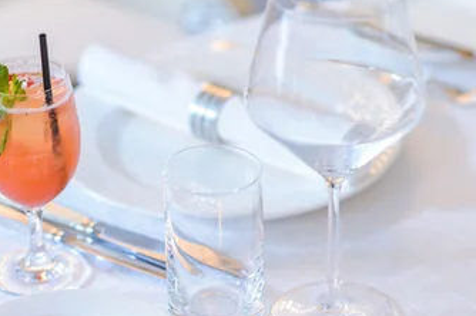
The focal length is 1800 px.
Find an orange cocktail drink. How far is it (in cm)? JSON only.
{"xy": [30, 162], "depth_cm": 114.0}
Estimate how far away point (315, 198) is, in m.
1.193
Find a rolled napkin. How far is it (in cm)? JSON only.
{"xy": [178, 101], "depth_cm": 127.3}
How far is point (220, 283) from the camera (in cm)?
110.5
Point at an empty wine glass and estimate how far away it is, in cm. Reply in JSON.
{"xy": [335, 118], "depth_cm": 110.5}
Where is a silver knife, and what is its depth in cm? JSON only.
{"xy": [128, 238], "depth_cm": 118.7}
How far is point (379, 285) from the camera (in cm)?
112.8
